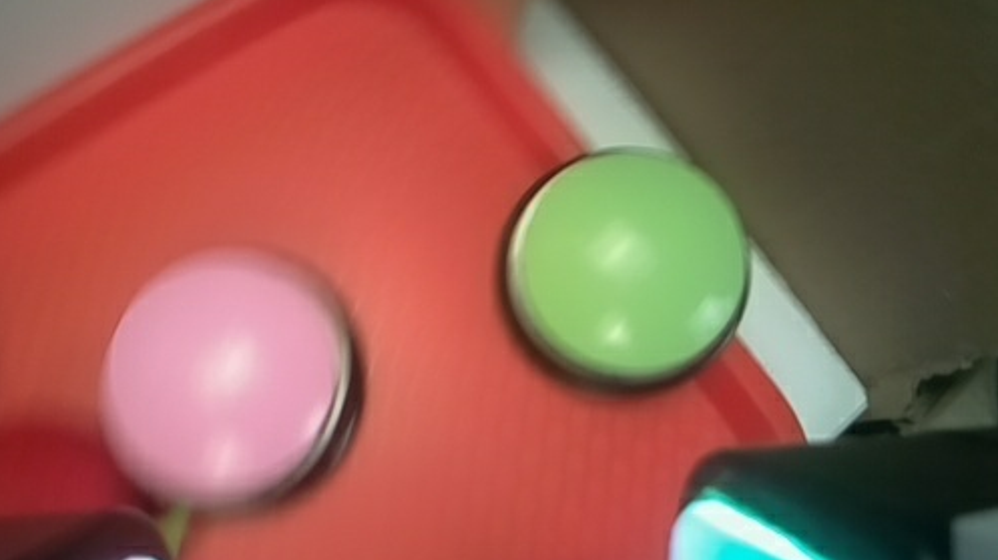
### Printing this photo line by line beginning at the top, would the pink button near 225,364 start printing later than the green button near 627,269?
Yes

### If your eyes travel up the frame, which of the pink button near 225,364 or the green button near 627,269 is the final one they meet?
The green button

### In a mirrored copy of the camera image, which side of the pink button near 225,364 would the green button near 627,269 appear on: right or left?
Left

